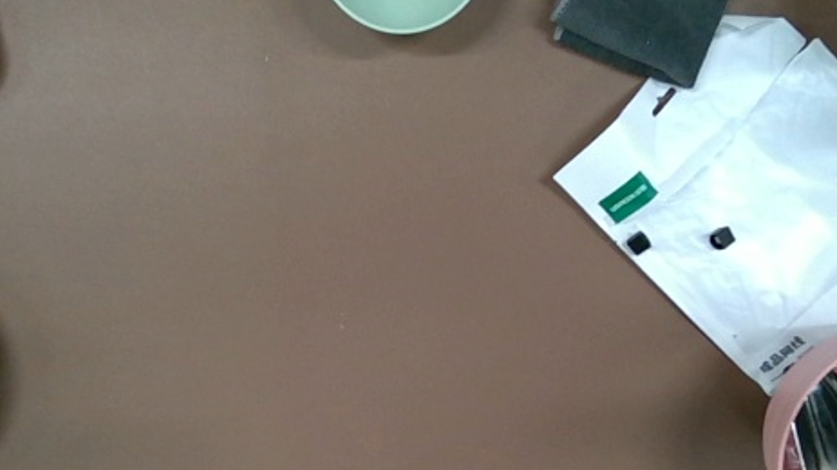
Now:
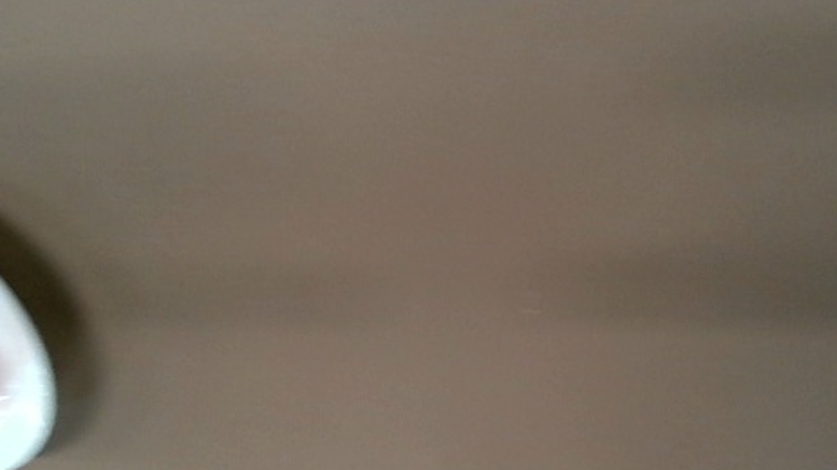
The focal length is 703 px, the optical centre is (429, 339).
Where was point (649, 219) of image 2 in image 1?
[411, 259]
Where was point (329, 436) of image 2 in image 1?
[197, 440]
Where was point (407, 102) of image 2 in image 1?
[255, 186]
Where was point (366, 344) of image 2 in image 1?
[226, 359]
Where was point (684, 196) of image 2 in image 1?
[430, 243]
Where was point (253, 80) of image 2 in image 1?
[154, 172]
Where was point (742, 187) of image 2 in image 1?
[463, 237]
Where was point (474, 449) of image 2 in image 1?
[308, 441]
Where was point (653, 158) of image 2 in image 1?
[409, 219]
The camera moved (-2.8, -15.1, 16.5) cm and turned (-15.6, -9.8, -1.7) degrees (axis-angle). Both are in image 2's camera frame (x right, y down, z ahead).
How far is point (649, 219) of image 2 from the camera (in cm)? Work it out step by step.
Match in image 1: (411, 259)
Lens distortion: small
Without the rotation = (411, 259) rotated by (15.6, 9.8, 1.7) degrees = (541, 52)
Disparity in y = 52 − 219 = -167 px
Pixels from centre = 52 − 339 = -287 px
Depth = (focal length × move down − pixels from centre × move ahead) / disparity = (703 × (-15.1) − (-287) × 16.5) / (-167) = (-10615.3 − (-4735.5)) / (-167) = -5879.8 / (-167) = 35.2 cm
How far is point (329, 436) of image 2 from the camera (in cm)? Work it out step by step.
Match in image 1: (197, 440)
Lens distortion: small
Without the rotation = (197, 440) rotated by (15.6, 9.8, 1.7) degrees = (325, 242)
Disparity in y = 242 − 436 = -194 px
Pixels from centre = 242 − 339 = -97 px
Depth = (focal length × move down − pixels from centre × move ahead) / disparity = (703 × (-15.1) − (-97) × 16.5) / (-194) = (-10615.3 − (-1600.5)) / (-194) = -9014.8 / (-194) = 46.5 cm
